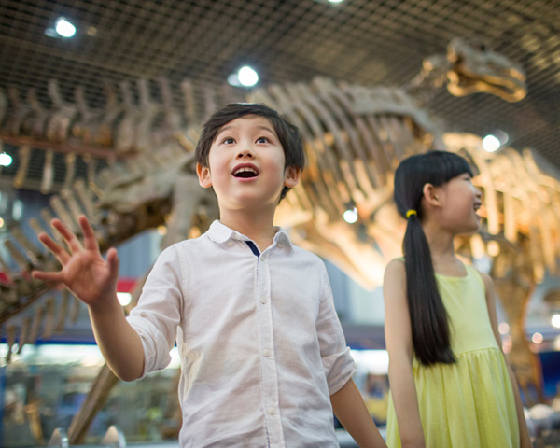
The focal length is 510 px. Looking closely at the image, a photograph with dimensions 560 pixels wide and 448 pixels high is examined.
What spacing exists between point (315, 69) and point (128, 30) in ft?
4.12

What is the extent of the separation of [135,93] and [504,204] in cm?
252

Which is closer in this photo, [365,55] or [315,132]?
[315,132]

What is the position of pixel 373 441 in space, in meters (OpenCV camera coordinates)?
(0.15, 0.34, 0.81)

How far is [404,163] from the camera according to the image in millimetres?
1224

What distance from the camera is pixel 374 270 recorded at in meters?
3.00

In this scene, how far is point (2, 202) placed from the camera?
3.04m

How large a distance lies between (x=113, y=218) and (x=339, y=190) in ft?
3.97

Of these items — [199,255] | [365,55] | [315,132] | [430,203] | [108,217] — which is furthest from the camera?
[365,55]

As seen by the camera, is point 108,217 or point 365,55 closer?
point 108,217

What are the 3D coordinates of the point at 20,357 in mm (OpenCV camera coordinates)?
(-1400, 721, 2738)

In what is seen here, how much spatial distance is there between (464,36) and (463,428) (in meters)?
2.76

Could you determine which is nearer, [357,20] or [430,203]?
[430,203]

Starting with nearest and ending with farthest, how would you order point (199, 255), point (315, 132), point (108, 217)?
1. point (199, 255)
2. point (108, 217)
3. point (315, 132)

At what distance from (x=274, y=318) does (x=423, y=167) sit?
61 cm

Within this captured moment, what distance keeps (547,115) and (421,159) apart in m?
3.10

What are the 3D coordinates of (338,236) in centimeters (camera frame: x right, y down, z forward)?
(33, 7, 291)

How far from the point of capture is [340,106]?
2.85 meters

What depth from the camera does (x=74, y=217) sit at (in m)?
2.26

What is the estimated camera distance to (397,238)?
288cm

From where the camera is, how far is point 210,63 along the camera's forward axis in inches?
125

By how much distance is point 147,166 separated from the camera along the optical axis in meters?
2.47

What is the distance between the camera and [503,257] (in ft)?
11.3
